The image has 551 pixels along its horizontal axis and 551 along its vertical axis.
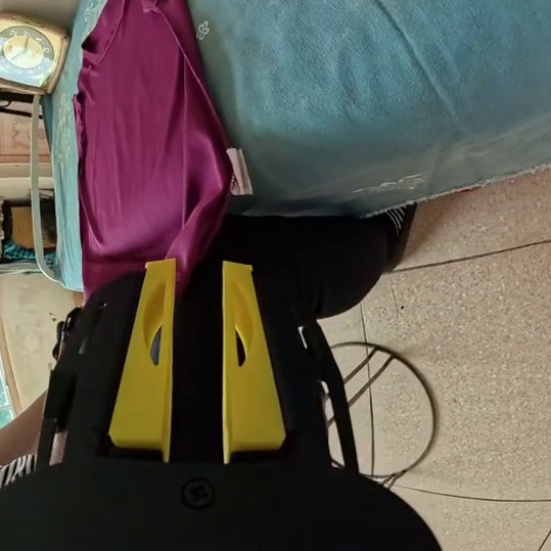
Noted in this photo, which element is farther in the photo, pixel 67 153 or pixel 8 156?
pixel 8 156

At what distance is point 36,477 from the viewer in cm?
3.4

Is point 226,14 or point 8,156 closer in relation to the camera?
point 226,14

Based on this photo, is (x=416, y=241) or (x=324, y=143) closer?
(x=324, y=143)

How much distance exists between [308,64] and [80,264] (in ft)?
2.729

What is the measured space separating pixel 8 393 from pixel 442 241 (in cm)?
388.1

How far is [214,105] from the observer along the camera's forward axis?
0.786 feet

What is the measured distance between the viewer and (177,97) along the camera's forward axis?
272 millimetres

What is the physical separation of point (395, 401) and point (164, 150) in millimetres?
841

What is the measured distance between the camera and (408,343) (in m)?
0.739

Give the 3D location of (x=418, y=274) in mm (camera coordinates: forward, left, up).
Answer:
(702, -365, 2)

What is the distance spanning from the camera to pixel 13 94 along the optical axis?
85.6 cm

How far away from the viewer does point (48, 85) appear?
0.839 metres

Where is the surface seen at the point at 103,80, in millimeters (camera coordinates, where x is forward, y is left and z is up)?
(462, 347, 434)

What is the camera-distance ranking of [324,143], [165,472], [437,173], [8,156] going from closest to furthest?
1. [165,472]
2. [324,143]
3. [437,173]
4. [8,156]

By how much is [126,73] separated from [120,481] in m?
0.568

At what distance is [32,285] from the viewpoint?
2.393 metres

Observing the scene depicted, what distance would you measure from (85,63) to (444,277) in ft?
3.456

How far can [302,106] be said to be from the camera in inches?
7.58

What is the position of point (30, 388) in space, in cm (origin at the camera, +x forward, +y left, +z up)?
(227.0, 266.3, -133.0)

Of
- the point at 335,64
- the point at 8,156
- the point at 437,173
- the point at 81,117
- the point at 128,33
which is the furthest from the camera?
the point at 8,156

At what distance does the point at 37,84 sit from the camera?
822mm

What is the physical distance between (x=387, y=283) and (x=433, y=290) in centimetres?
12.6
